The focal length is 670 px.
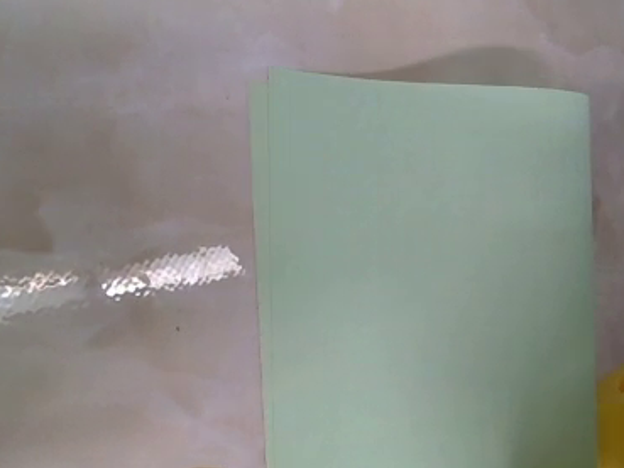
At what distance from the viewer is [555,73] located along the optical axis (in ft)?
0.596

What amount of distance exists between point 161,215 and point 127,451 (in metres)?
0.042

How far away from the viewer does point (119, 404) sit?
116 mm

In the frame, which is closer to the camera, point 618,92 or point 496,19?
point 496,19

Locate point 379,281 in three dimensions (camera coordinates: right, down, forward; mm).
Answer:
(14, 10, 140)

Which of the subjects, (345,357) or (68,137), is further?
(345,357)

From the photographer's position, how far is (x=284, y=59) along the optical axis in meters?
0.135

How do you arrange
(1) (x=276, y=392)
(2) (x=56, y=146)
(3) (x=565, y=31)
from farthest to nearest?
(3) (x=565, y=31) > (1) (x=276, y=392) > (2) (x=56, y=146)

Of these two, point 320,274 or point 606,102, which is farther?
point 606,102

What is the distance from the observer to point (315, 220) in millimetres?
137

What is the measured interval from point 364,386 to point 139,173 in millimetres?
63

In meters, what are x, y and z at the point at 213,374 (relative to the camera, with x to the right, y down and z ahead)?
(-0.018, 0.027, 0.126)

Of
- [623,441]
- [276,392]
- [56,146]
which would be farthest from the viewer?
[623,441]

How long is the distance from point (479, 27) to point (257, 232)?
0.081 m

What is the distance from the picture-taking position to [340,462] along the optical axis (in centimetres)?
13.7

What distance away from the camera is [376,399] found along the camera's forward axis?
14.0 cm

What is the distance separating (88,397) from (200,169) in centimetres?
4.5

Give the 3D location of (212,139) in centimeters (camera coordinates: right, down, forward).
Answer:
(-1.9, -1.8, 12.6)

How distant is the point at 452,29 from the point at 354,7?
29 millimetres

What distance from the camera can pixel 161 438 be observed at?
120mm

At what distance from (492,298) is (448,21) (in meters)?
0.067

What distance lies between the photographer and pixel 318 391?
0.136m

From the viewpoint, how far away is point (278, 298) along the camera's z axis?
133mm
